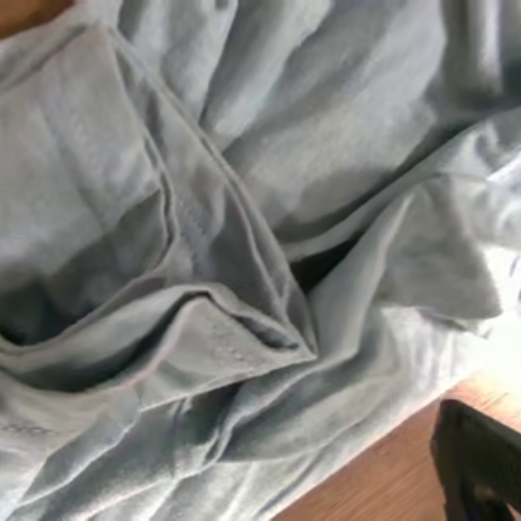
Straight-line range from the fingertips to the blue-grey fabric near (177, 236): 6.1 cm.
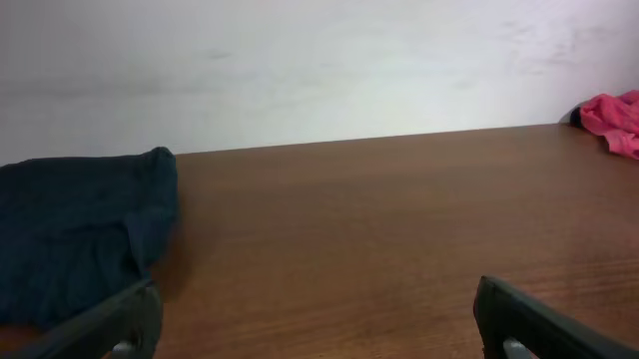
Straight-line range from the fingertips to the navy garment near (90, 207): 33.5 cm.
